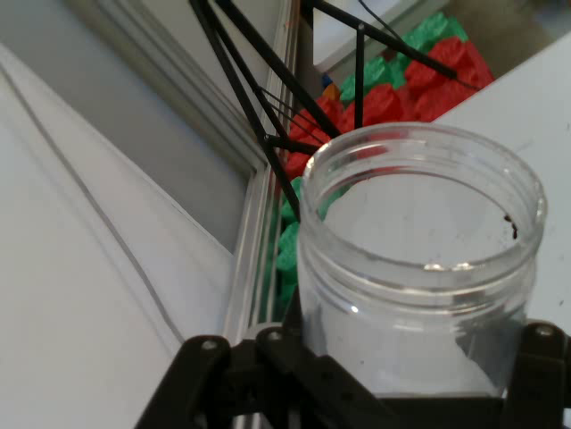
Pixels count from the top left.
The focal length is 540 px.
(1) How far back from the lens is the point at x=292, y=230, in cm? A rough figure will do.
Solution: about 93 centimeters
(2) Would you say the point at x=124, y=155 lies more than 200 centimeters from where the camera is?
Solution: no
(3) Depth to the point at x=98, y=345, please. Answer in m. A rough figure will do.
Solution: about 0.64 meters
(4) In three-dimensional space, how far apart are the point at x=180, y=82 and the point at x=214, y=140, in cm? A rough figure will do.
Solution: about 13 centimeters
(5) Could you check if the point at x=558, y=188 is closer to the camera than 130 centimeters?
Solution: yes
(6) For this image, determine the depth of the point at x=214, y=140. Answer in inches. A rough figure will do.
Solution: about 44 inches
